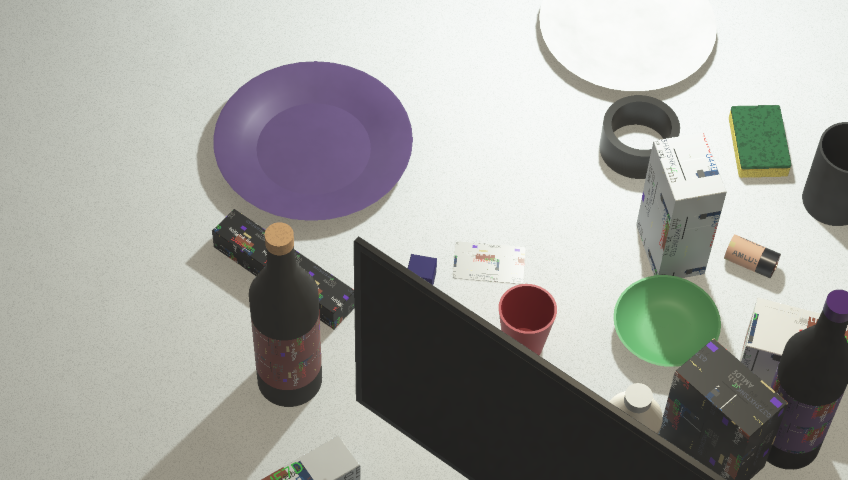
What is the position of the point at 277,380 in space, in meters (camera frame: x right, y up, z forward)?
(-0.166, -0.159, 2.126)

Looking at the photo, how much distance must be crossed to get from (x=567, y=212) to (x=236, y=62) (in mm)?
485

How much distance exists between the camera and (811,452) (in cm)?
211.9

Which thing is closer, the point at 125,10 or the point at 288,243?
the point at 288,243

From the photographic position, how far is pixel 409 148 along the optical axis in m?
2.36

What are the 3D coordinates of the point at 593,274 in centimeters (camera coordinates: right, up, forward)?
(20.7, -4.2, 228.7)

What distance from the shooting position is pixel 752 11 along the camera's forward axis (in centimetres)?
253.0

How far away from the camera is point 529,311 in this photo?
7.261 ft

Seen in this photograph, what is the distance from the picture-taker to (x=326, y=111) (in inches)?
95.01

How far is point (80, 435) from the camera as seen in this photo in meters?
2.15

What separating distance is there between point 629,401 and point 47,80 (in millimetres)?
908

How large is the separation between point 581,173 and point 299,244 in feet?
1.21

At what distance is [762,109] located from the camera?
7.889 ft

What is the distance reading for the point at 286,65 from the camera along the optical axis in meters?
2.43

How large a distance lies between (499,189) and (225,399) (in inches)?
17.56

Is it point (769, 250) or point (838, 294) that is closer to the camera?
point (838, 294)

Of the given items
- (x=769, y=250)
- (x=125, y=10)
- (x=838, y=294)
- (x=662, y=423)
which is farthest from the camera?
(x=125, y=10)
